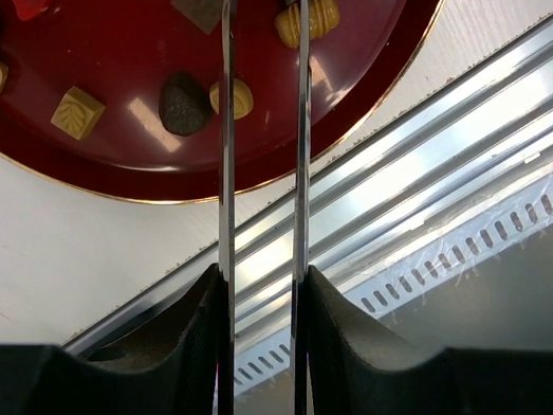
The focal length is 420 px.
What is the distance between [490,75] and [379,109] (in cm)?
6.7

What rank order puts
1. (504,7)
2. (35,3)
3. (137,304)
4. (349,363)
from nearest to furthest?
(349,363) → (35,3) → (504,7) → (137,304)

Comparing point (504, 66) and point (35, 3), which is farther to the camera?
point (504, 66)

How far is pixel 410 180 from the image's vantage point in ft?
0.911

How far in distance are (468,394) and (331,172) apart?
245 mm

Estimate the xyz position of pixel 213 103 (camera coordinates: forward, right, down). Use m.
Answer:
(0.235, -0.036, -0.058)

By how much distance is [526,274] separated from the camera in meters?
0.316

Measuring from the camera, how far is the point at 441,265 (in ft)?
1.004

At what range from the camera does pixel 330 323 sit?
0.094m

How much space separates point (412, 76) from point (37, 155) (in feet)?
0.740

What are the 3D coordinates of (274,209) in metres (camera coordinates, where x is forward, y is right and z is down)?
(0.285, -0.002, 0.001)

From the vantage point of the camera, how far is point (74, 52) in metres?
0.231

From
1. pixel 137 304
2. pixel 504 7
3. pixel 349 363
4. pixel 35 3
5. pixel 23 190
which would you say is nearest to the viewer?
pixel 349 363

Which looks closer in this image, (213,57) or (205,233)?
(213,57)

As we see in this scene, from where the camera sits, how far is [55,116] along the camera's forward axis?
0.763ft

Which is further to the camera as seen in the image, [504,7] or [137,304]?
[137,304]

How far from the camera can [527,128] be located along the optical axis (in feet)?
0.871

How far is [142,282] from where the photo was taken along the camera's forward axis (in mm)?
306

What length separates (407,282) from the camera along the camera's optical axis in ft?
1.027

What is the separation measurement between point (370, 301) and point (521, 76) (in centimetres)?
18.1

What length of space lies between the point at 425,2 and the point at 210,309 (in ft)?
0.634

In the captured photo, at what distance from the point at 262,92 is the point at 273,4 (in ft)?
0.152

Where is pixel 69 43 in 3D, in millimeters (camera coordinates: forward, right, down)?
(229, -114, -90)
